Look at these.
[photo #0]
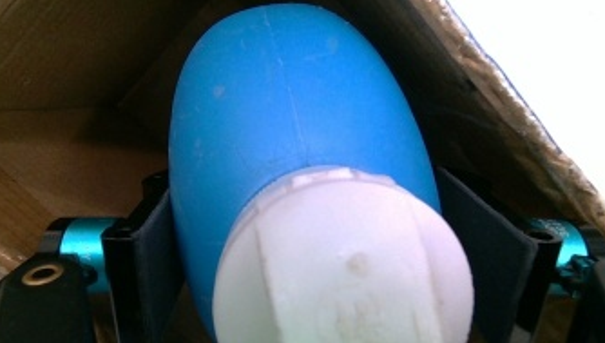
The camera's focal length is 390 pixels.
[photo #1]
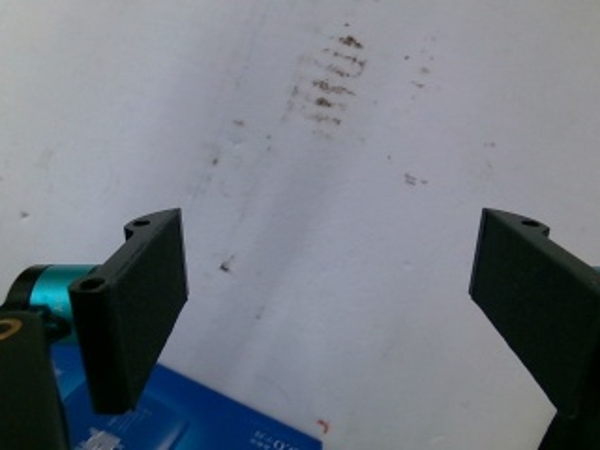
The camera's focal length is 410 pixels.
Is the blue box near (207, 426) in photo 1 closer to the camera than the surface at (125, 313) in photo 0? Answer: No.
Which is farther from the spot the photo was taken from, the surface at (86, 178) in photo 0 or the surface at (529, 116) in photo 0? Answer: The surface at (86, 178) in photo 0.
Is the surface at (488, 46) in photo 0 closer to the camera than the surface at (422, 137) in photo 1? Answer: Yes.
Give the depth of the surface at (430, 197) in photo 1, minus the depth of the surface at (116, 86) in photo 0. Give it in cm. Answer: 8.6 cm.
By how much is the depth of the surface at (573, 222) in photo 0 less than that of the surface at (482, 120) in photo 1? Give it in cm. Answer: 20.4 cm.
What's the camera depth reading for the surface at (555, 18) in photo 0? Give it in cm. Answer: 24.1 cm.
